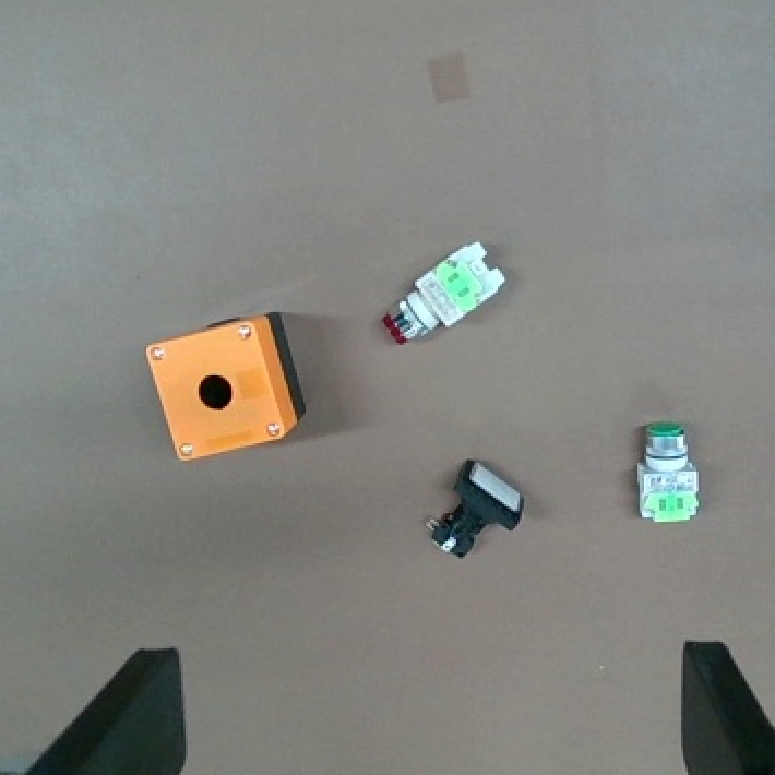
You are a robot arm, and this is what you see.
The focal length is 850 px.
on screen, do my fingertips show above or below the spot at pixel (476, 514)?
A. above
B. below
B.

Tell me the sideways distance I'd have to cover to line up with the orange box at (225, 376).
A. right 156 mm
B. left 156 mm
B.

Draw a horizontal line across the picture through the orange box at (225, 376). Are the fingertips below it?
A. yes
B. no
A.

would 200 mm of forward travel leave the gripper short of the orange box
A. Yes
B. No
A.

